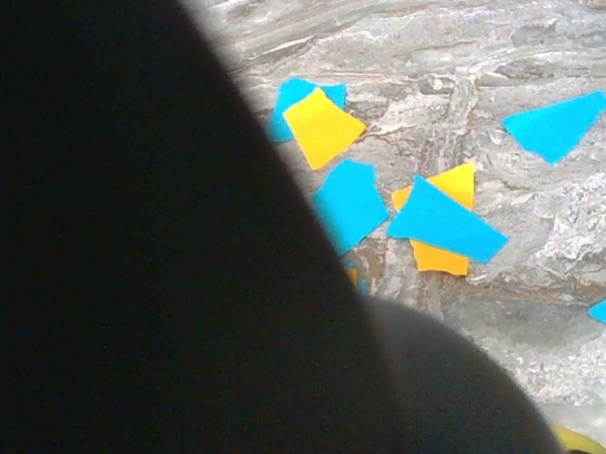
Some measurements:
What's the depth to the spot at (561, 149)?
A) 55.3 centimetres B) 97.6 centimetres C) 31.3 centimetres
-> C
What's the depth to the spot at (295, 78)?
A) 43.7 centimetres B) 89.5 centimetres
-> A
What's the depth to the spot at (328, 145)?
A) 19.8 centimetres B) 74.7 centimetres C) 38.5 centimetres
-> C
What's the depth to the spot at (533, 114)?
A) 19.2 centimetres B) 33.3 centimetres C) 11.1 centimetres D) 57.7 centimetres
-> B
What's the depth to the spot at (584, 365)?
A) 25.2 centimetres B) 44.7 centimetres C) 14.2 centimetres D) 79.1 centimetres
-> A
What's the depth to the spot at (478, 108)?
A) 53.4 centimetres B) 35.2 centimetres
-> B
